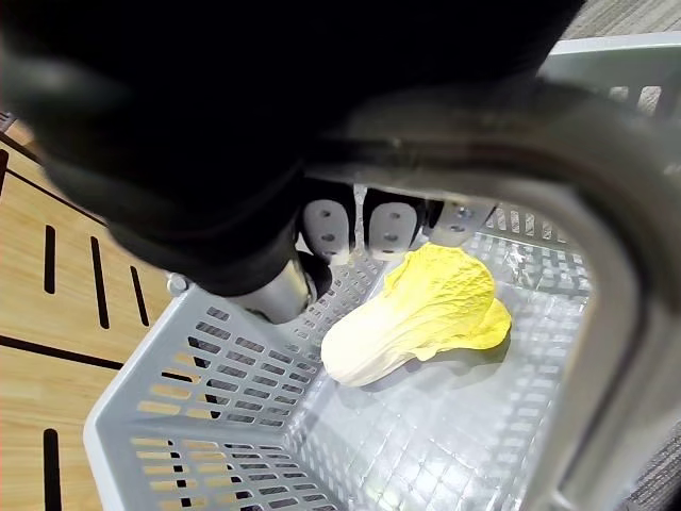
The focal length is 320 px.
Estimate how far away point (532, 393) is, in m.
0.27
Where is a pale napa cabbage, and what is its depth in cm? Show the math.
Position in the image: (436, 306)
Endpoints: (327, 334), (494, 285)
Apparent size = √((494 − 327)² + (334 − 285)²) = 174 px
True size ≈ 15.8 cm
Depth = focal length × true size / apparent size = 320 × 15.8 / 174 = 29.1 cm
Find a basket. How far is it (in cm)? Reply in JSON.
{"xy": [223, 415], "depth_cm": 29.4}
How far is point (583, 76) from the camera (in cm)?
18.3
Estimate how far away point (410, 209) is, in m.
0.09
